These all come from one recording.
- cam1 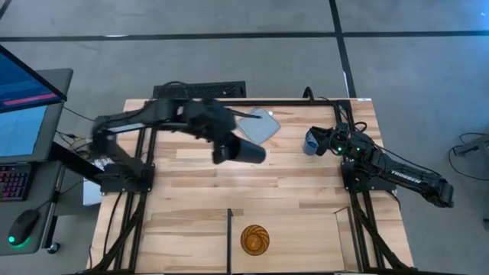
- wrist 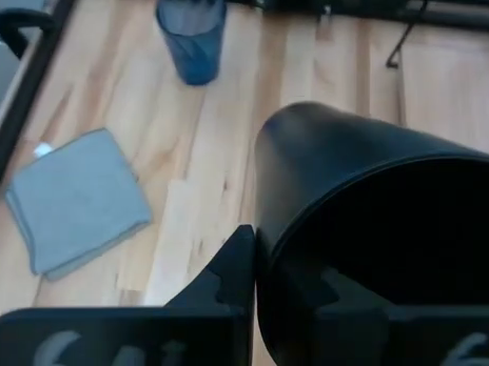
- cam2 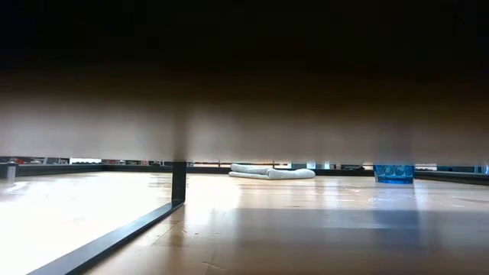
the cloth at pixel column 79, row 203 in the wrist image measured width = 0.158 m
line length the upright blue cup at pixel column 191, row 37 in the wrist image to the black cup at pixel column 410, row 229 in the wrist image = 0.363 m
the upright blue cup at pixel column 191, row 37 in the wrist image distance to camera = 0.417 m
